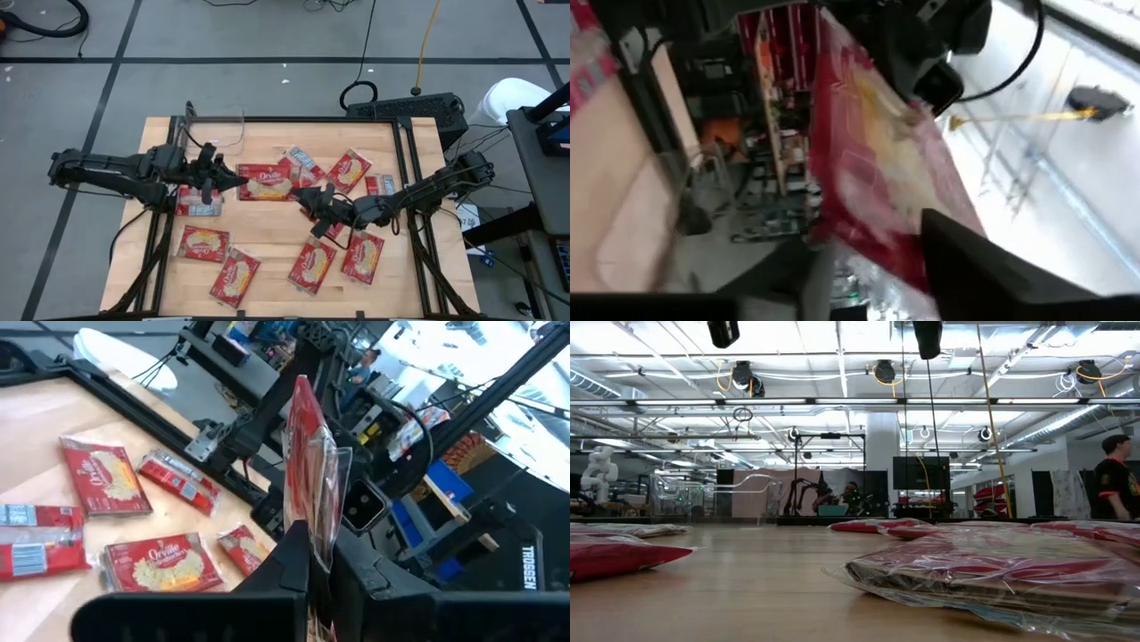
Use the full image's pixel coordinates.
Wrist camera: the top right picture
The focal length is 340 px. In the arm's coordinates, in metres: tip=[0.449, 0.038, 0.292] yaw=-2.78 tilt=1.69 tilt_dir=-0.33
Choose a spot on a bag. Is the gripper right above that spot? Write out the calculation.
Bag: at (872, 153)
Going straight down, the gripper lands at: (877, 222)
Error right in the image ≈ -0.022 m
Error up in the image ≈ -0.007 m (as if seen from straight overhead; perspective puts the point's pixel above the landing spot)
Image right, in the arm's axes = (cos(yaw), sin(yaw)) = (cos(-2.78), sin(-2.78)) = (-0.935, -0.354)
Image up, in the arm's axes = (-sin(yaw), cos(yaw)) = (0.354, -0.935)
Move = error right × image right + error up × image up = -0.022 × (-0.935, -0.354) + (-0.007) × (0.354, -0.935) = (0.018, 0.014) m
Target = tip + move = (0.449, 0.038) + (0.018, 0.014) = (0.467, 0.052) m
Distance to move = √(0.018² + 0.014²) = 0.023 m
Lined up (within 0.02 m)? 0.023 ≥ 0.02, so no
